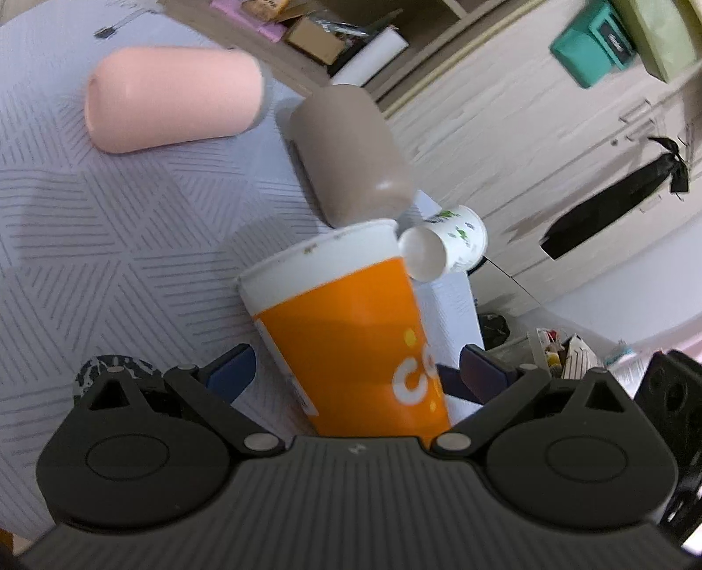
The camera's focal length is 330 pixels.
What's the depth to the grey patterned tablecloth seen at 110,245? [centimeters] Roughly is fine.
Approximately 12 cm.

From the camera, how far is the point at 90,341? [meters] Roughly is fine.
It's 0.10 m away.

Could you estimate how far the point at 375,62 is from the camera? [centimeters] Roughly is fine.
Close to 58 cm.

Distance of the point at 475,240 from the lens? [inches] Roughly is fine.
I'd estimate 12 in.

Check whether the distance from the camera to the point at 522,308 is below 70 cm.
Nope.

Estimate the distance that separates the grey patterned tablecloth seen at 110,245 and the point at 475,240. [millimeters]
Approximately 300 mm.

